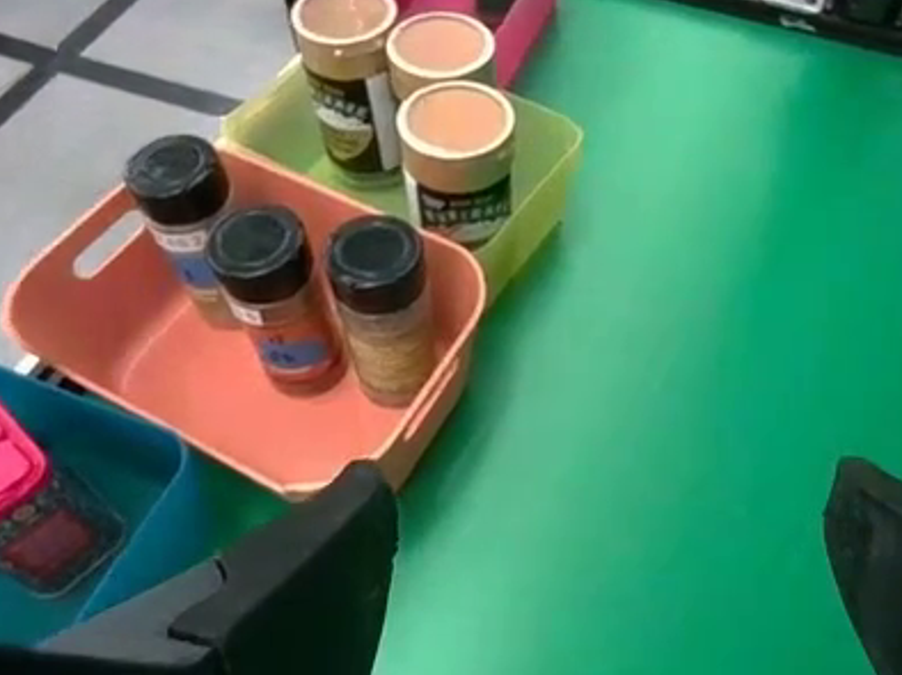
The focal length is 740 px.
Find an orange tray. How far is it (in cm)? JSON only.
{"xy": [108, 321], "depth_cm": 39.9}
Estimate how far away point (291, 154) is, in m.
0.484
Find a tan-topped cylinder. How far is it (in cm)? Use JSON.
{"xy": [454, 120], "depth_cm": 37.4}
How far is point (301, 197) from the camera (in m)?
0.394
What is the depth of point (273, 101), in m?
0.461
